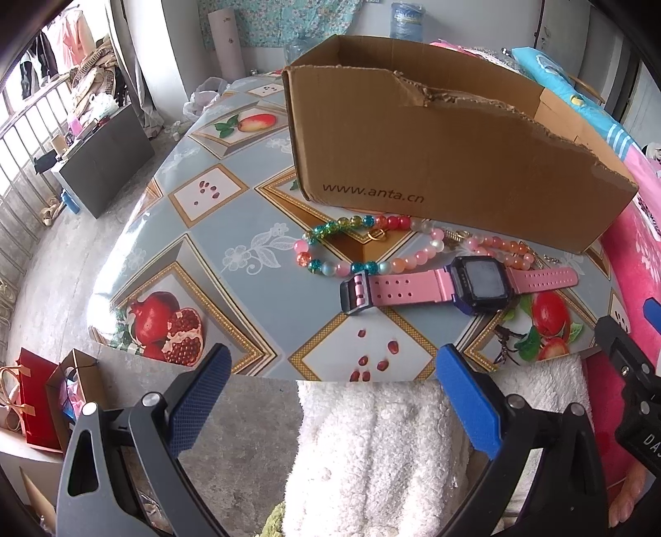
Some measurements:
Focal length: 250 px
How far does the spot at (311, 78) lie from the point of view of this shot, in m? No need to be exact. 0.11 m
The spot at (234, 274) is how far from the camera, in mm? 199 mm
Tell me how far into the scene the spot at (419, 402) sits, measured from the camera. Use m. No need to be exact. 0.17 m
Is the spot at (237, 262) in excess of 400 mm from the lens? no
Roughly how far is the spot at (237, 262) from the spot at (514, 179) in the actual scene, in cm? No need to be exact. 24 cm
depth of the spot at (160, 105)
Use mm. 1163 mm
